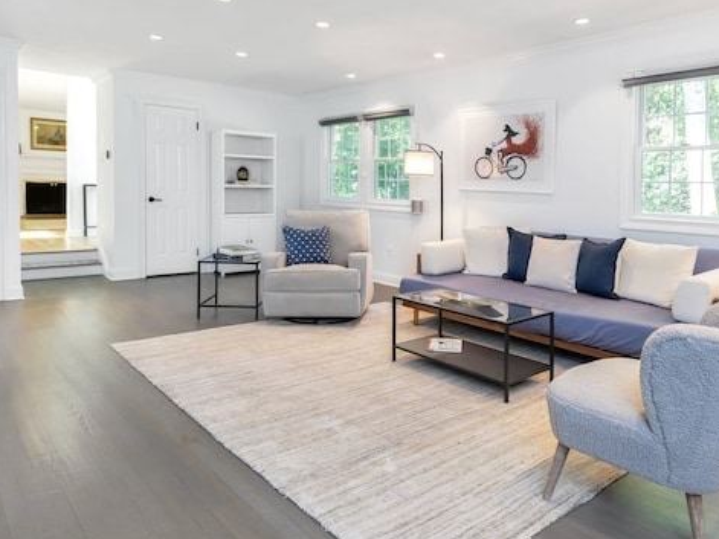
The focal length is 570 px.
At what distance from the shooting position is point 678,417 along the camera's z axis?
170 centimetres

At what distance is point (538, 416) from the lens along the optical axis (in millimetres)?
2884

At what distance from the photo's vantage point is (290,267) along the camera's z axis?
4.79 metres

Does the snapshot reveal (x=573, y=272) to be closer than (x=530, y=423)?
No

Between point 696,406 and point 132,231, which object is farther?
point 132,231

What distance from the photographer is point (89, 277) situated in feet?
23.9

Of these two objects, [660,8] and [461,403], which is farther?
[660,8]

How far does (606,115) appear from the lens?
440 cm

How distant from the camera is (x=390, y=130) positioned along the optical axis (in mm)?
6720

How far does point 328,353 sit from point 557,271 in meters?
1.79

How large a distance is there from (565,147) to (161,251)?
5.03 meters

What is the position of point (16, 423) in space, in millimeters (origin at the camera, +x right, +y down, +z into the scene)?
(-1658, 745, 2948)

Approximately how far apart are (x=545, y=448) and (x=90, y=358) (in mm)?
3021

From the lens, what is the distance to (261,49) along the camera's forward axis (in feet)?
17.8

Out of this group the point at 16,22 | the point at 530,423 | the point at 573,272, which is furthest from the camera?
the point at 16,22

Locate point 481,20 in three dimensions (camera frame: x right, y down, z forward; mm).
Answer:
(921, -1874, 4127)

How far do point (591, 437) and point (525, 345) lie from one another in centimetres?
217

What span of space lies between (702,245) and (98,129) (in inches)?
274

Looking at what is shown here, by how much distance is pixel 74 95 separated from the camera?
29.3 ft

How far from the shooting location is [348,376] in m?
3.53

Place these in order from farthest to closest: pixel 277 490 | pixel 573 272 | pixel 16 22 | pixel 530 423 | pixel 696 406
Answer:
1. pixel 16 22
2. pixel 573 272
3. pixel 530 423
4. pixel 277 490
5. pixel 696 406

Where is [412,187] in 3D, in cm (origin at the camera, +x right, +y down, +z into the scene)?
(61, -93, 629)

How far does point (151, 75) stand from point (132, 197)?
1.49 metres
